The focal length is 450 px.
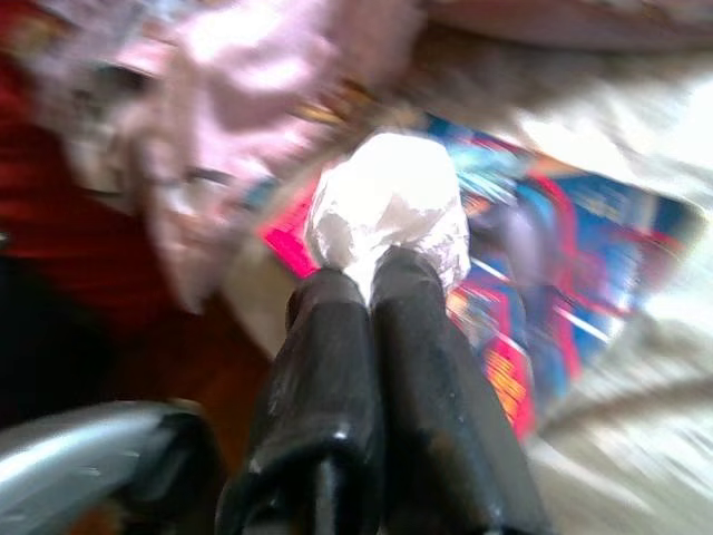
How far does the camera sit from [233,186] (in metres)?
0.331

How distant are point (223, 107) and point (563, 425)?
31.5 centimetres

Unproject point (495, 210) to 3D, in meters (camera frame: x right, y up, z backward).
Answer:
(0.071, 0.028, -0.223)

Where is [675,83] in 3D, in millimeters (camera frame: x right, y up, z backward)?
(174, 98, -237)

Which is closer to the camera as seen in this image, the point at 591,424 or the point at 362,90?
the point at 591,424

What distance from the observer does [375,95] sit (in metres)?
0.319

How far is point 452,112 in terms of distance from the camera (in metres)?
0.290

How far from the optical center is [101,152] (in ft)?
1.432

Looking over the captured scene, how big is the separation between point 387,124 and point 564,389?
0.198 m

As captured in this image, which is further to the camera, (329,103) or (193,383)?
(193,383)

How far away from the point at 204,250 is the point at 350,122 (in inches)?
5.63

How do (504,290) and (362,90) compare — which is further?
(362,90)

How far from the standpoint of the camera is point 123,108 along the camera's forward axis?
0.378 meters

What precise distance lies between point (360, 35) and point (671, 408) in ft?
0.880

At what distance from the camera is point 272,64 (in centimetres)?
34.5

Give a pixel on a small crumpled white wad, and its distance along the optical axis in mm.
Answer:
(389, 213), 95 mm

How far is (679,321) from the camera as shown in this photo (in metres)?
0.176

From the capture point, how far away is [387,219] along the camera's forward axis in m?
0.094
